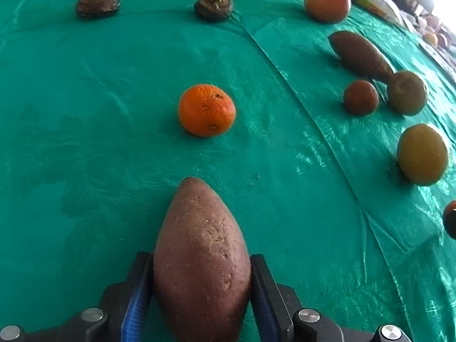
Query: If the gripper were directly over the small orange at (207, 111) but should be over the oval reddish fruit at (328, 3), which way should it shift to correct the error, right or left?
A. right
B. left
Result: A
Query: If a robot cleared objects in order of distance from the camera, farthest first, would the brown sweet potato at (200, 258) be cleared before the oval reddish fruit at (328, 3)?
A. no
B. yes
Result: A
Query: Compared with the oval reddish fruit at (328, 3), which side edge of the frame is the small orange at (207, 111) closer to, left or right?
A. right
B. left
Result: B
Query: If the items were numbered upward starting from the bottom of the picture, which of the small orange at (207, 111) or the brown sweet potato gets the larger number?
A. the small orange
B. the brown sweet potato
Result: A
